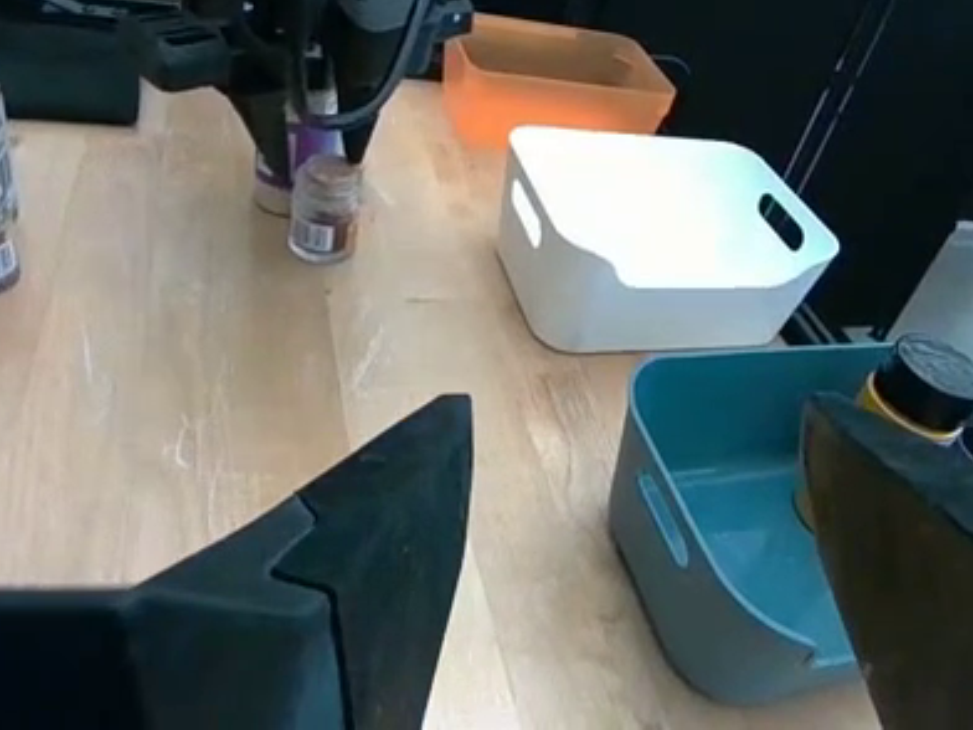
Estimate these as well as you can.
If air were blown at the dark lid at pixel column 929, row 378 from the outside inward toward the photo's middle, which way would the dark lid be pushed, right or left?
Left
After a quarter turn to the right, which edge would the blue bin at pixel column 696, row 470 be closer to, the bottom or top?
Bottom
